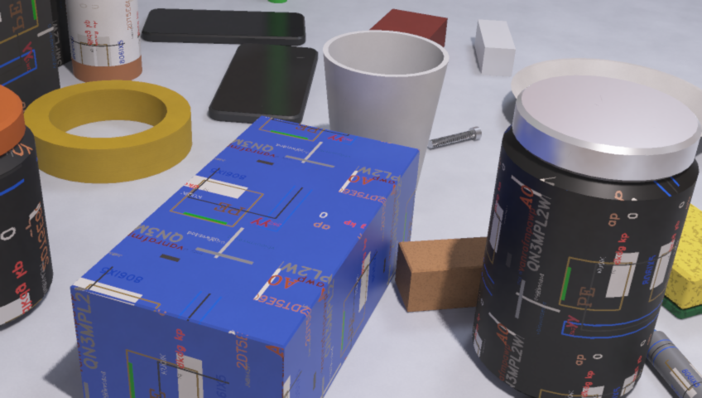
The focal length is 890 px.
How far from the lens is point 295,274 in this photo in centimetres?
37.2

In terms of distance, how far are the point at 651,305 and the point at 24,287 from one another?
0.950 ft

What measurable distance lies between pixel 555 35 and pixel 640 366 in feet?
1.627

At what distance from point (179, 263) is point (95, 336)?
0.147 feet

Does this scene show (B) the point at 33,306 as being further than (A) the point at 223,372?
Yes

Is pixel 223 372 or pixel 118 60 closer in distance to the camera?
pixel 223 372

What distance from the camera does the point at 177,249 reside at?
15.09 inches

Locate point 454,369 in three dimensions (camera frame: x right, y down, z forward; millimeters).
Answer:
(49, 81, 424)

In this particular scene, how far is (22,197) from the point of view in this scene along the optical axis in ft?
1.351

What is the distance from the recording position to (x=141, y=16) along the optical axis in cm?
82.5

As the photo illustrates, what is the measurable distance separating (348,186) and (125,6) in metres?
0.314

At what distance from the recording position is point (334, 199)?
42.7cm

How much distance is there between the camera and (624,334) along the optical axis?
15.07 inches

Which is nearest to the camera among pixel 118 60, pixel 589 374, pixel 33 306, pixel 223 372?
pixel 223 372

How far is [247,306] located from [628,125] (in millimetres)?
168

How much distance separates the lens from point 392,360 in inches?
16.84

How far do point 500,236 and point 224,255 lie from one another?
119mm

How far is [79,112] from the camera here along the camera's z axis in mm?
620

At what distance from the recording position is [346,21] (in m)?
0.844

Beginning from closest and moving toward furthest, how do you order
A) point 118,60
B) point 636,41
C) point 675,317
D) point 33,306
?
point 33,306, point 675,317, point 118,60, point 636,41

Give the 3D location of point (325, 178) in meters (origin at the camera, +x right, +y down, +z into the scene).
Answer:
(-0.013, -0.010, 0.445)

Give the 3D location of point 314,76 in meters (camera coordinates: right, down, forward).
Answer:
(-0.029, -0.099, 0.724)

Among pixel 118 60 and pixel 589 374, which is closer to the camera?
pixel 589 374
